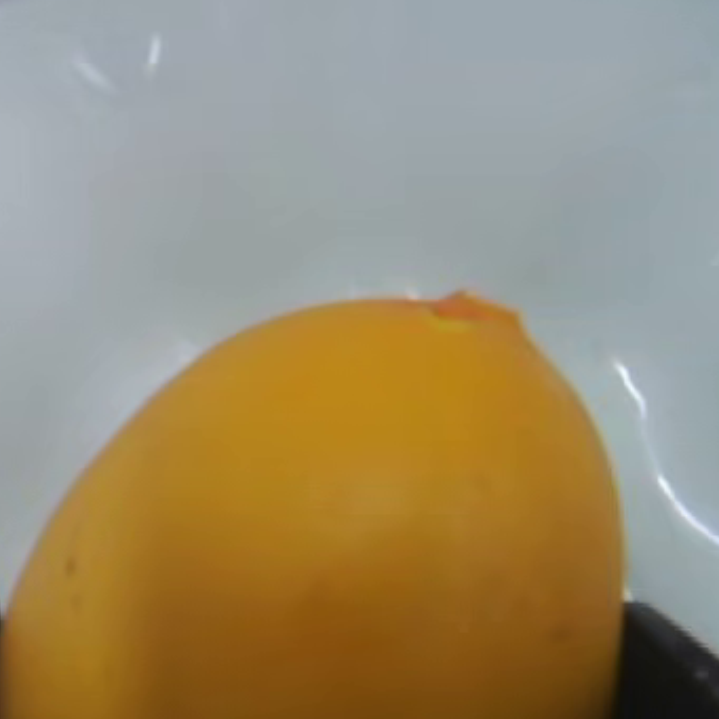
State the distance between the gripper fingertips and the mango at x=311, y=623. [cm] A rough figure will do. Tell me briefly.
The distance from the fingertips to the mango at x=311, y=623 is 4 centimeters.
